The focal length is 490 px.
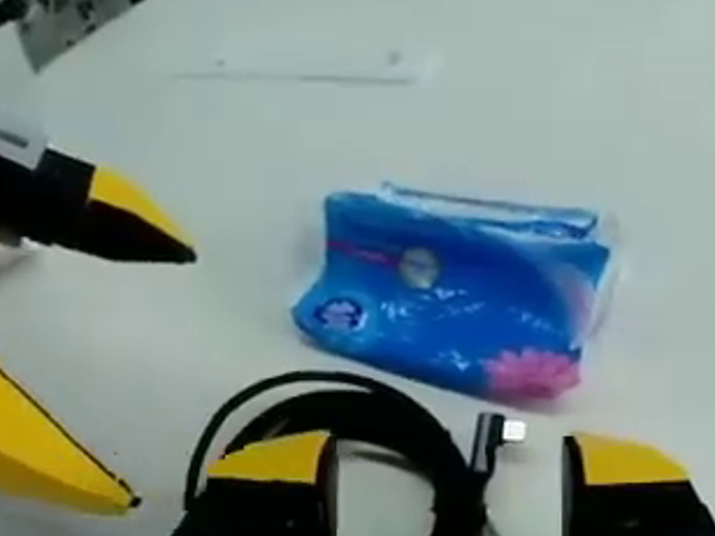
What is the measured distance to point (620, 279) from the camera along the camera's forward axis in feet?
0.693

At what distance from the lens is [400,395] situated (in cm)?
18.2

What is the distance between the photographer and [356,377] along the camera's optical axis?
7.49 inches

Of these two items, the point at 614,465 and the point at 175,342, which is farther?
the point at 175,342

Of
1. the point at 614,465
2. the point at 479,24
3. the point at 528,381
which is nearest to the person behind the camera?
the point at 614,465

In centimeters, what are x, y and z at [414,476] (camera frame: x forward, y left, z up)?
(17.6, -1.9, -8.1)

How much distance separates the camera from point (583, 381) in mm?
184

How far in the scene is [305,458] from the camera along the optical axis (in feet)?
0.321

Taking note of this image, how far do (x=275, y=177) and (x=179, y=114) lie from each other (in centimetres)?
16.9

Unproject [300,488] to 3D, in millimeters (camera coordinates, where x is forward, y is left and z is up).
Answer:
(87, 12, -42)

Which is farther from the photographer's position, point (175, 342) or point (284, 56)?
point (284, 56)

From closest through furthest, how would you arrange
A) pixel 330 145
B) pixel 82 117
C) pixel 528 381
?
pixel 528 381, pixel 330 145, pixel 82 117

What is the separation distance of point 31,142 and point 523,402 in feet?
0.703

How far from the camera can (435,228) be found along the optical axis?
216 mm

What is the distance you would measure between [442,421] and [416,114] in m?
0.226

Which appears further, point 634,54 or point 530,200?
point 634,54

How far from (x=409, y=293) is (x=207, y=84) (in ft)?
1.125

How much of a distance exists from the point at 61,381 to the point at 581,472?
10.54 inches

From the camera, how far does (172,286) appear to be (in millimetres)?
271

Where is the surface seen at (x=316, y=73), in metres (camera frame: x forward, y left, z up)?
(0.413, 0.040, 0.172)

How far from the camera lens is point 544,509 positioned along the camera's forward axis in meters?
0.156

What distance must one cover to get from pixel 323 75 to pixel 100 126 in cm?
24.5

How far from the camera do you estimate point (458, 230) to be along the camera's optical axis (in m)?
0.213
